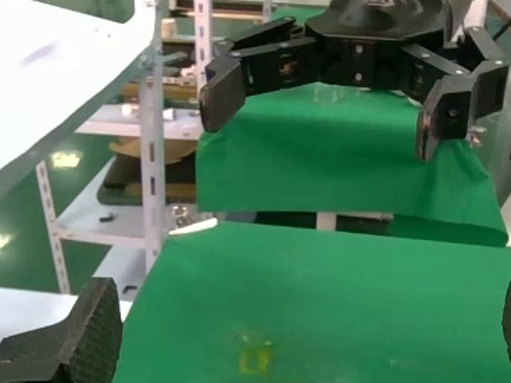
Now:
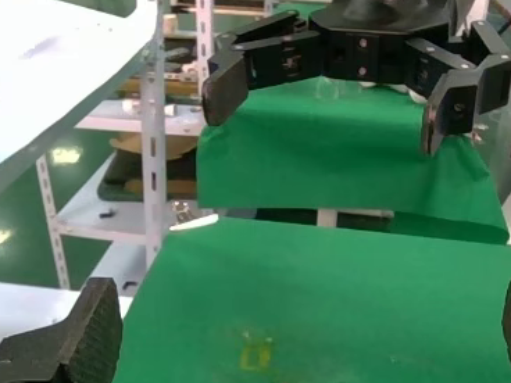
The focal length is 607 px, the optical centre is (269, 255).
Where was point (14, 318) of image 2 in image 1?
[14, 322]
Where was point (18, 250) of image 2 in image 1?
[18, 255]
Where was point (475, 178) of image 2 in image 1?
[474, 180]
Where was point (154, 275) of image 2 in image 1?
[154, 279]
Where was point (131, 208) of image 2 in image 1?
[130, 212]
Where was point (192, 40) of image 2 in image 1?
[191, 45]
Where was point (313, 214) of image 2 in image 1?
[312, 217]
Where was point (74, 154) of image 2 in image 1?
[73, 158]
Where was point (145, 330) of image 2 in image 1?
[144, 334]
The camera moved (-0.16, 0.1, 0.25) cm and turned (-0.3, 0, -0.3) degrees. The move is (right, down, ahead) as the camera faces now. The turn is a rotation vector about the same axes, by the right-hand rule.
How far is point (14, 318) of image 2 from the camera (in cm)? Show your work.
Same point in image 1: (14, 322)
Lens distortion: small
Without the rotation = (14, 322) rotated by (0.3, 0, 0.3) degrees = (14, 317)
Shift in y = 317 - 318 = -1 px, too small to triangulate
Depth by eye ≈ 86.0 cm
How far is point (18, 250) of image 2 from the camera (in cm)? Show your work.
Same point in image 1: (18, 255)
Lens distortion: small
Without the rotation = (18, 255) rotated by (0.3, 0, 0.3) degrees = (18, 251)
Shift in y = 251 - 250 = 1 px, too small to triangulate
Depth by eye ≈ 224.8 cm
